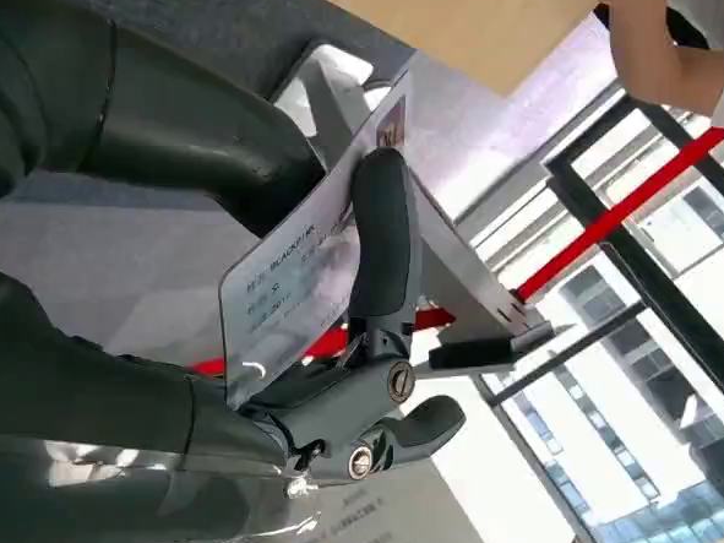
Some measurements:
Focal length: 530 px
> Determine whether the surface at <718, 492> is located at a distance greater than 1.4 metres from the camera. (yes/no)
Yes.
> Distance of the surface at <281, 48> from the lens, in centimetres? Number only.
143.9
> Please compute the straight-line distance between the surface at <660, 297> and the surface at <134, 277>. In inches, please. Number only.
114.7
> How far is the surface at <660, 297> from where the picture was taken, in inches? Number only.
125.0
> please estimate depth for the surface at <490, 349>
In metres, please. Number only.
1.226
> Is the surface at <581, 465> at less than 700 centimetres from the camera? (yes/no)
Yes.
